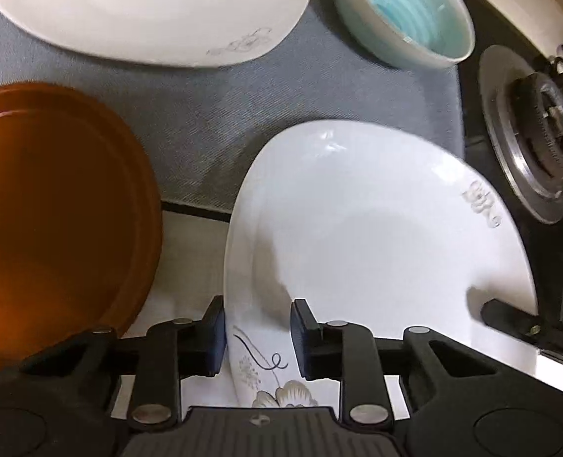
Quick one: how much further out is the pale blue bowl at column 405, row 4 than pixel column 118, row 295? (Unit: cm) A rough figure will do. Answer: Around 10 cm.
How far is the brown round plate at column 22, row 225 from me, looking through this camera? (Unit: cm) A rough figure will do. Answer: Around 15 cm.
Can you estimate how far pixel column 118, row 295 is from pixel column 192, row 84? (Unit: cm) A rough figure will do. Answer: Around 12 cm.
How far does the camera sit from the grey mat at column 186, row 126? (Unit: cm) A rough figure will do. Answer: Around 19 cm.
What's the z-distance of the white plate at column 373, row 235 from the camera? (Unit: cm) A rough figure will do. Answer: Around 20 cm.
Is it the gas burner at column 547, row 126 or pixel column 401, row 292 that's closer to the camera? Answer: Pixel column 401, row 292.
